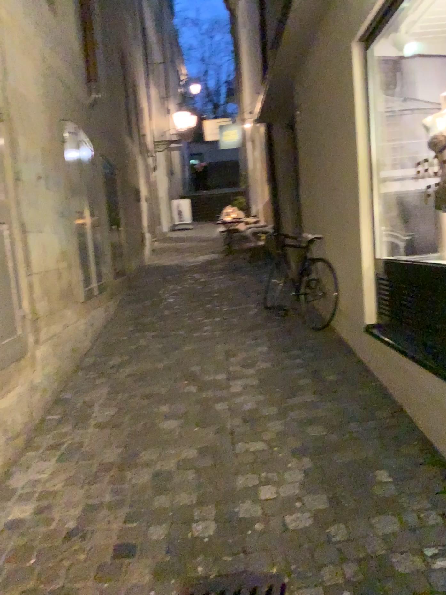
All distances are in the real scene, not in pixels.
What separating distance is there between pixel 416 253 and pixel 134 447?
229 cm

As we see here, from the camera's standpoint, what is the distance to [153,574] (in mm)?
1859

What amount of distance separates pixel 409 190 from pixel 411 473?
1.98 m

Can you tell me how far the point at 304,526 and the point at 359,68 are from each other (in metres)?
2.78

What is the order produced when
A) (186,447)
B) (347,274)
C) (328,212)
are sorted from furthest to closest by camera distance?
(328,212) → (347,274) → (186,447)

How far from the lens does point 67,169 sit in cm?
448

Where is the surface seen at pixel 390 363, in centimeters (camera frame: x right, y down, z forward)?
(100, 39, 304)

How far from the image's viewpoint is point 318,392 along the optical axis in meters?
3.30

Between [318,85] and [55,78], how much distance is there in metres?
2.22

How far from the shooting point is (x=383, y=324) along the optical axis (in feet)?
10.5

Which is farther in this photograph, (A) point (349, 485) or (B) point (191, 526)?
(A) point (349, 485)

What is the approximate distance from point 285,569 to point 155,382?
6.70 feet

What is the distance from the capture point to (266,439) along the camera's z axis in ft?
9.07

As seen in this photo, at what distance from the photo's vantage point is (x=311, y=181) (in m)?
4.80

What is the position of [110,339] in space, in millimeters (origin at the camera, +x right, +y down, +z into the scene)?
(-1060, 393, 4775)

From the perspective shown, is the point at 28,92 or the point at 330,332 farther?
the point at 330,332

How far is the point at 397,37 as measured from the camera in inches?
120

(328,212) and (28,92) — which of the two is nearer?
(28,92)

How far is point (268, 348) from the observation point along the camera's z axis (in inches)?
168

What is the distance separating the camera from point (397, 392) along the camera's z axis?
2.93 metres

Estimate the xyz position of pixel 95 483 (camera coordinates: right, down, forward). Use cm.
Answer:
(-61, 89, 244)

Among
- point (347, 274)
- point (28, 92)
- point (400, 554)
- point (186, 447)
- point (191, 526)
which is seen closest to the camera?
point (400, 554)

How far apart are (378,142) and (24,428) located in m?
2.88
